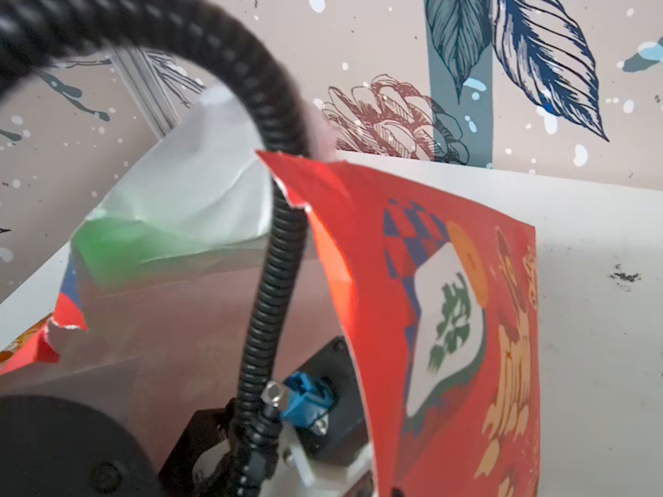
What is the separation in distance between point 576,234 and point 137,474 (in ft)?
1.656

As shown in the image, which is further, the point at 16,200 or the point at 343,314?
the point at 16,200

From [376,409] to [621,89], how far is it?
0.541 m

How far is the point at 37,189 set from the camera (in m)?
0.762

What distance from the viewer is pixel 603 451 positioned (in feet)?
1.089

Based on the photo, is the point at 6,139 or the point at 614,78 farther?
the point at 6,139

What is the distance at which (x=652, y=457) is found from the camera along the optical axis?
0.319 meters

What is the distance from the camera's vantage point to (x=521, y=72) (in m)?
0.513

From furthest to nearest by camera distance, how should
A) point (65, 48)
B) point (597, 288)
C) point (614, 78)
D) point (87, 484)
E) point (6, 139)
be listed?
point (6, 139), point (614, 78), point (597, 288), point (87, 484), point (65, 48)

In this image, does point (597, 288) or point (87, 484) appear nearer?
point (87, 484)

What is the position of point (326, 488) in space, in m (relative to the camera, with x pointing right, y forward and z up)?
(-0.001, 0.149, -0.077)

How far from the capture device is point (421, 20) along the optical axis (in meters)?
0.539

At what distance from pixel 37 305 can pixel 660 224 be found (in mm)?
805

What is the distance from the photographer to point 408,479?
0.288 feet

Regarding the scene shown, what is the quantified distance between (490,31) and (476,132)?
0.414 feet

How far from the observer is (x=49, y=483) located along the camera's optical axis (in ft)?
0.322

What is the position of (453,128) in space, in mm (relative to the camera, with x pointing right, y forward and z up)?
(175, 608, 159)

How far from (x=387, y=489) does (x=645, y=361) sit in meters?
0.403

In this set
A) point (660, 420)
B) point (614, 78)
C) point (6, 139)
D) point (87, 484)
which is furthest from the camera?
point (6, 139)

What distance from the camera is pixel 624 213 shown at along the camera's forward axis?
481 millimetres

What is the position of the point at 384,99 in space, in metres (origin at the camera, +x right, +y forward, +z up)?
(0.080, 0.639, 0.203)

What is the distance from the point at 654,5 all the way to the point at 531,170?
0.728 feet

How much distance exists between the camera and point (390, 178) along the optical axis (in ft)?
0.310
